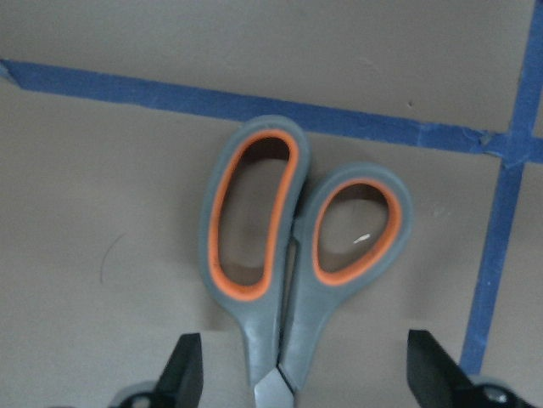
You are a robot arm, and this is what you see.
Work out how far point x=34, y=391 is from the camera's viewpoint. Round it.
It's about 16 cm away.
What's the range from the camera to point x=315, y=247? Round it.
Estimated at 15 cm.
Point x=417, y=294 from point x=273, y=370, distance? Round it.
Around 7 cm, point to point.
